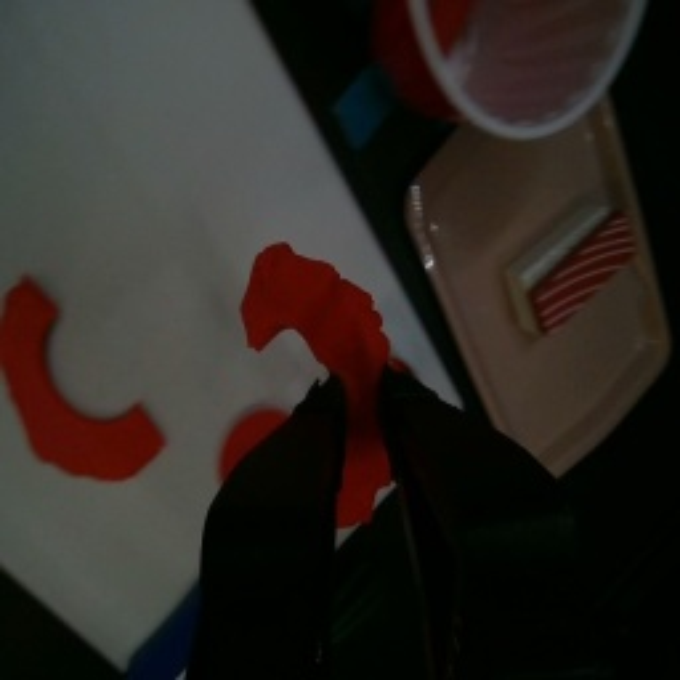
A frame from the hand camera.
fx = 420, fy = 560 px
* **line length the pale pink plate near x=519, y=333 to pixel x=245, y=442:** 19.9 cm
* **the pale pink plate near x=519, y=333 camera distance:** 30.0 cm
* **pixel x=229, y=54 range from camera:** 22.7 cm
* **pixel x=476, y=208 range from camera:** 27.7 cm
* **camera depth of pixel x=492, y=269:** 28.8 cm
